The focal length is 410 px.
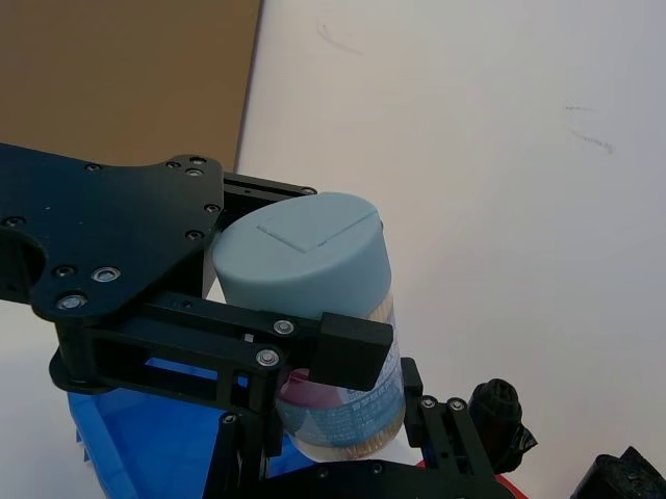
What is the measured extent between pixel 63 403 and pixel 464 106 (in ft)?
1.677

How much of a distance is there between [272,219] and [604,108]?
1.197 feet

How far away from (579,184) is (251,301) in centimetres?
37.3

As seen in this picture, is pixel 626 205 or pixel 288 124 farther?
pixel 288 124

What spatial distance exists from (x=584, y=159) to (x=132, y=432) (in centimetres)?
48.4

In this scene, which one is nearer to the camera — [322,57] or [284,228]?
[284,228]

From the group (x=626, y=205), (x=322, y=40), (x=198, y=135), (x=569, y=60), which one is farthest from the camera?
(x=198, y=135)

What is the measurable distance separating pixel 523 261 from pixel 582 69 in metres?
0.183

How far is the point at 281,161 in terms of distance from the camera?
0.697m

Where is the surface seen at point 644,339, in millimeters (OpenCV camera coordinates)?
(266, 76, 343)

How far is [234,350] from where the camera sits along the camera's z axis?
0.290 feet

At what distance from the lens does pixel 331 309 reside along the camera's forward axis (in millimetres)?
103

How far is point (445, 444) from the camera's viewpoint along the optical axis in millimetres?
126

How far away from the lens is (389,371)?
0.408 feet

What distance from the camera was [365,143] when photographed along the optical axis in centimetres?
55.7

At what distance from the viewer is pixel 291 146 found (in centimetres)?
67.4

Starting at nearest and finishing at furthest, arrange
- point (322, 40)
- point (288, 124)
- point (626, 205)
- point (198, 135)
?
point (626, 205) < point (322, 40) < point (288, 124) < point (198, 135)

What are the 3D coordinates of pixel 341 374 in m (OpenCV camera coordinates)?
(0.003, 0.031, 0.102)

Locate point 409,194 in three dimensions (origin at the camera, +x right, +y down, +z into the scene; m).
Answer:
(0.098, -0.069, 0.510)

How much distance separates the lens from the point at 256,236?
0.112 m

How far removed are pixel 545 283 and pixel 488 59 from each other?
0.777ft

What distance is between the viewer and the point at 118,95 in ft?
2.039

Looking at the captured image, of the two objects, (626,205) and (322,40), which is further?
(322,40)
